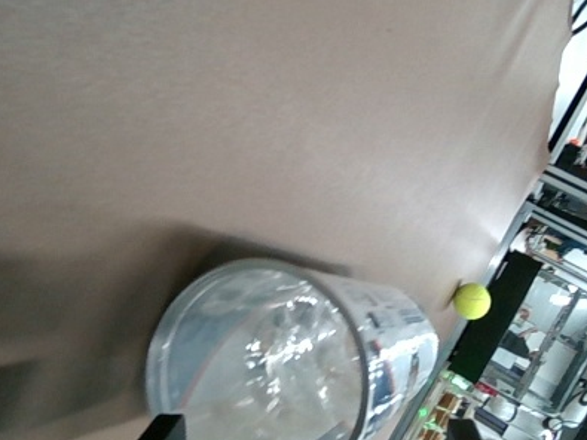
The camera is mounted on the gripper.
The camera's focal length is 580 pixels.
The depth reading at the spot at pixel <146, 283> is 17.2 cm.
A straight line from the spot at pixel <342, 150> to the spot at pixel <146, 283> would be 11.4 cm long.
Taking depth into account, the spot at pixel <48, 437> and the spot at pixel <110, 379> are 2.3 cm apart.
